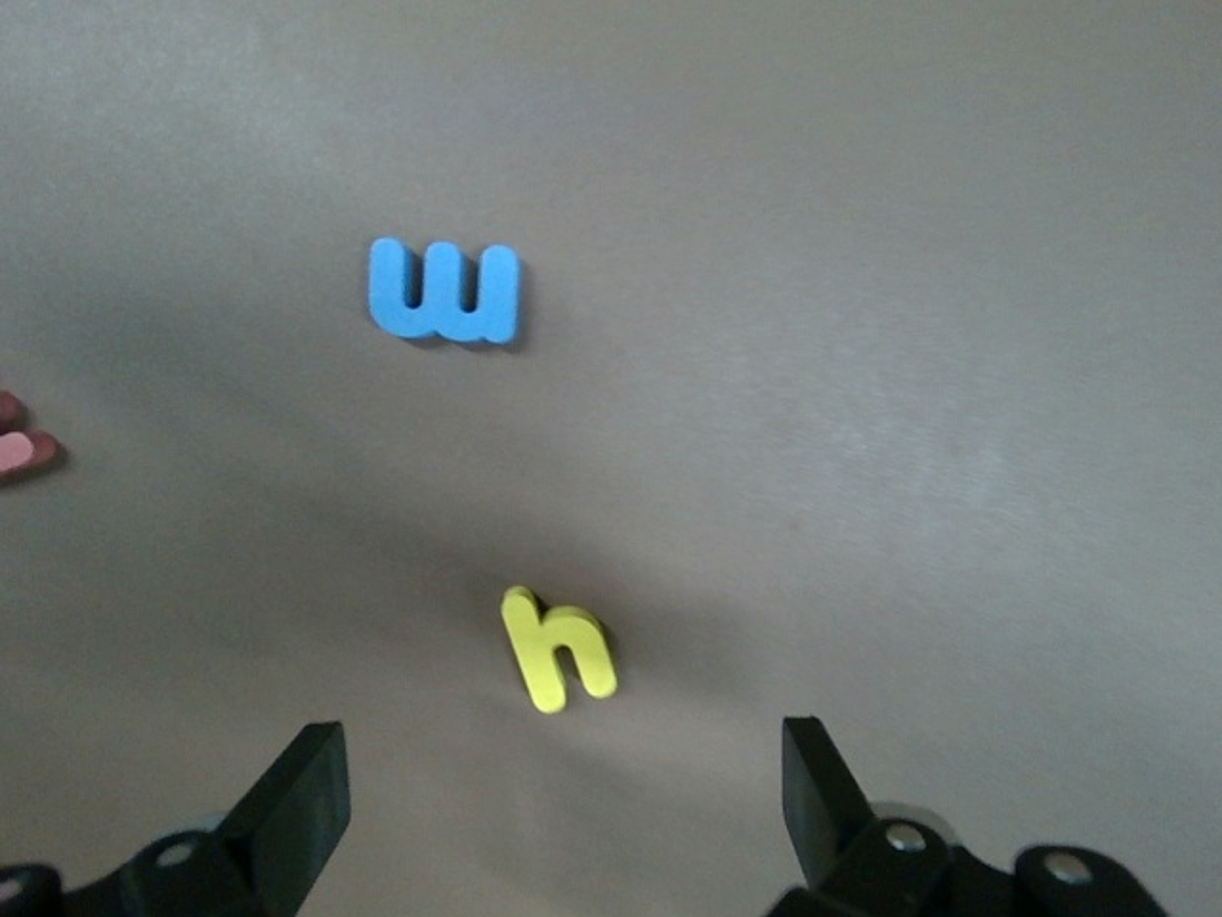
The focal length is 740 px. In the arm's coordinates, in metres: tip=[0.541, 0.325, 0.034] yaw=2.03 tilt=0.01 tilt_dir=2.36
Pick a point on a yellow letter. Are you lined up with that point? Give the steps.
Yellow letter: pixel (575, 629)
Going straight down, the gripper lands at: (572, 669)
Offset right in the picture ~ 0.001 m
Offset up in the picture ~ 0.012 m
Picture right, in the arm's axes = (cos(yaw), sin(yaw)) = (cos(2.03), sin(2.03)) = (-0.443, 0.896)
Picture up, in the arm's axes = (-sin(yaw), cos(yaw)) = (-0.896, -0.443)
Move = offset right * picture right + offset up * picture up = 0.001 * (-0.443, 0.896) + 0.012 * (-0.896, -0.443) = (-0.011, -0.004) m
Goal = tip + move = (0.541, 0.325) + (-0.011, -0.004) = (0.530, 0.321) m
Length of the move = sqrt((-0.011)**2 + (-0.004)**2) = 0.012 m
Lined up (within 0.02 m)? 0.012 < 0.02, so yes
